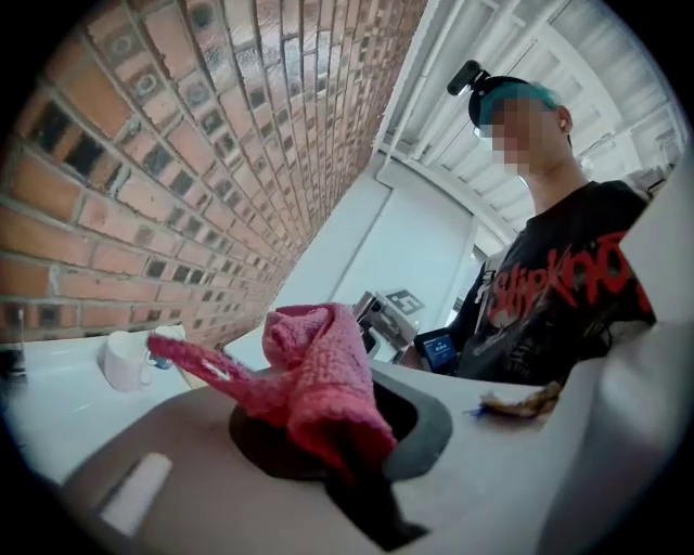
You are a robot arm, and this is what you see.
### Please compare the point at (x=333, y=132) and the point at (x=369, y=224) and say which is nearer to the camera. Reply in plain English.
Between the point at (x=333, y=132) and the point at (x=369, y=224), the one closer to the camera is the point at (x=333, y=132).

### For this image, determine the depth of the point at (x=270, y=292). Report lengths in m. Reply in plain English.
Judging by eye, the point at (x=270, y=292) is 1.07 m from the camera.

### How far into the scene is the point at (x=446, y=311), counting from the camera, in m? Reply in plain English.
From where the picture was taken, the point at (x=446, y=311) is about 1.40 m away.

